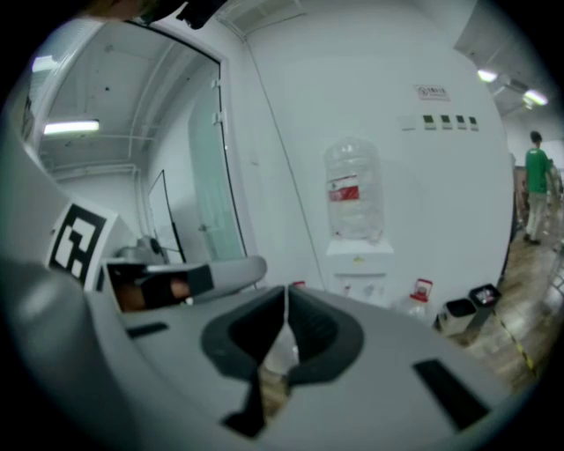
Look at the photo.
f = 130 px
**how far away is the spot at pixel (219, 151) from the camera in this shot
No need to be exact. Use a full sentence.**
From the look of it, the spot at pixel (219, 151) is 28 inches from the camera.

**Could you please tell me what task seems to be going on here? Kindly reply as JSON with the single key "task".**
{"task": "moving a hand-held gripper through an indoor space, near a water dispenser"}

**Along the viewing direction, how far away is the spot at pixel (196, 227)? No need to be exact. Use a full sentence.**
The camera depth at the spot at pixel (196, 227) is 57 inches.

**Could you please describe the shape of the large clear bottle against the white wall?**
Roughly cylindrical

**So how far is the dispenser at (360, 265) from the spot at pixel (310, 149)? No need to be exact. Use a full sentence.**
Going straight from the dispenser at (360, 265) to the spot at pixel (310, 149) covers 27 inches.

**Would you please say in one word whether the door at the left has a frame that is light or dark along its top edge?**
Dark

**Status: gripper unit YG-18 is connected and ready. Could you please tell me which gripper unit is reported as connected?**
Unit YG-18

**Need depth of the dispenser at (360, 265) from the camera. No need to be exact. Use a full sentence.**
Looking through the camera, the dispenser at (360, 265) is about 20 inches away.

